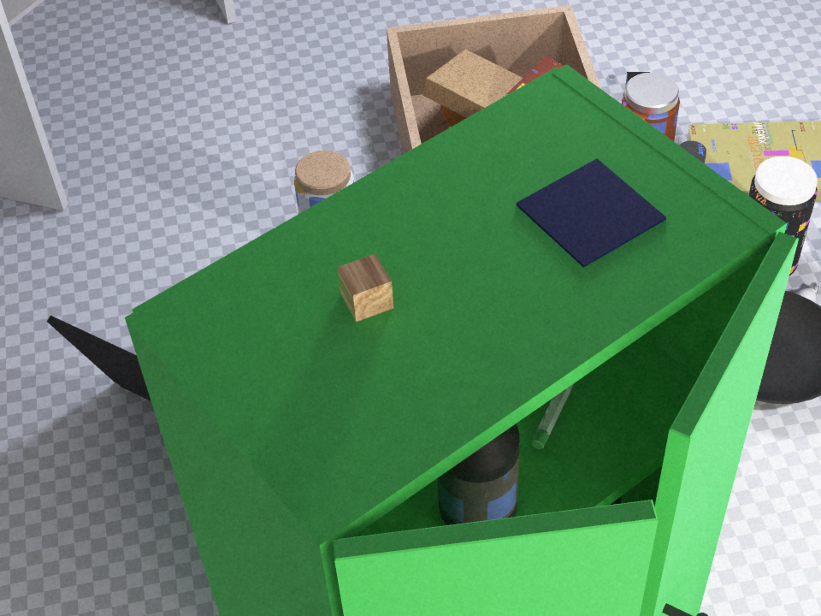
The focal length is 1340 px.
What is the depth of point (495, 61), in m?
1.906
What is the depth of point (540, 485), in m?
1.020
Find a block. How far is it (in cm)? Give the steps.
Position in the image: (365, 287)
Endpoints: (356, 260), (375, 314)
Size in the image = √((375 − 356)² + (314 − 260)²) = 57 px
True size ≈ 3.7 cm
Distance = focal length × true size / size in the image = 1340 × 3.7 / 57 = 87.0 cm
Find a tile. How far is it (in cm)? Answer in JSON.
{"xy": [590, 212], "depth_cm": 92.4}
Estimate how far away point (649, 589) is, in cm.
95.5
